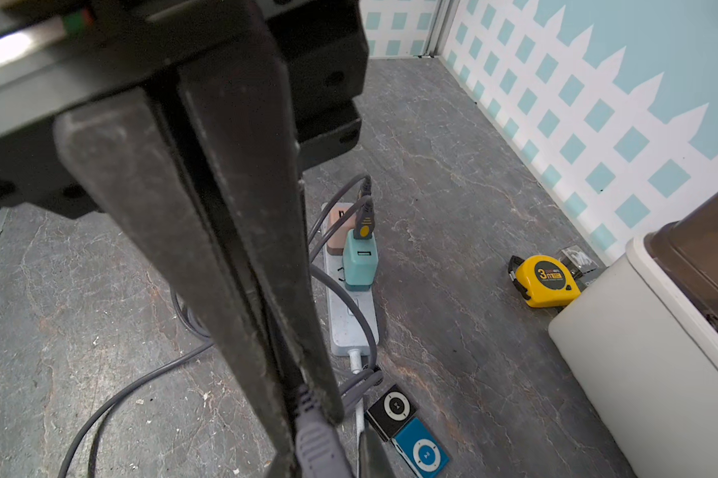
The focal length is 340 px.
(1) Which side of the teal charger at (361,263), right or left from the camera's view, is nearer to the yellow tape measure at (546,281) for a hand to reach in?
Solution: right
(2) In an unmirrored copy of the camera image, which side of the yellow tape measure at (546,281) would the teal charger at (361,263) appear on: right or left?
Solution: left
